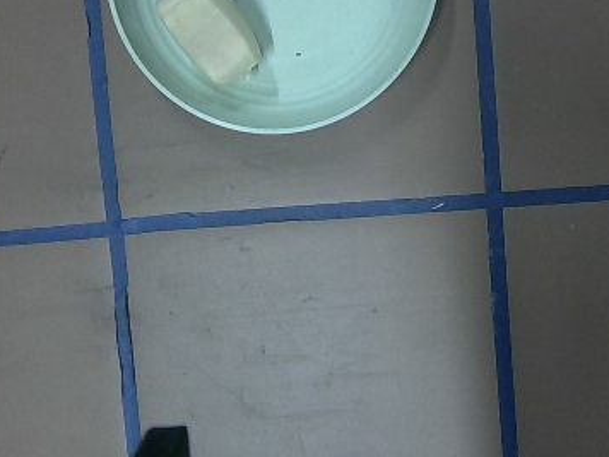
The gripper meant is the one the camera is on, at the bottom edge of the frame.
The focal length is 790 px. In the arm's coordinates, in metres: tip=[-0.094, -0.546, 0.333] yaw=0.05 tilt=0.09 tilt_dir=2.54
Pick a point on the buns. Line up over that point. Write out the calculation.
Buns: pixel (211, 28)
Going straight down, the gripper lands at: (424, 222)
Gap right in the image ≈ -0.120 m
Gap up in the image ≈ 0.118 m
Image right, in the arm's axes = (cos(yaw), sin(yaw)) = (cos(0.05), sin(0.05)) = (0.999, 0.050)
Image up, in the arm's axes = (-sin(yaw), cos(yaw)) = (-0.050, 0.999)
Move = gap right × image right + gap up × image up = -0.120 × (0.999, 0.050) + 0.118 × (-0.050, 0.999) = (-0.126, 0.112) m
Target = tip + move = (-0.094, -0.546) + (-0.126, 0.112) = (-0.220, -0.434) m
Distance to move = √((-0.126)² + 0.112²) = 0.169 m
Lined up to begin with (within 0.02 m)? 0.169 ≥ 0.02, so no
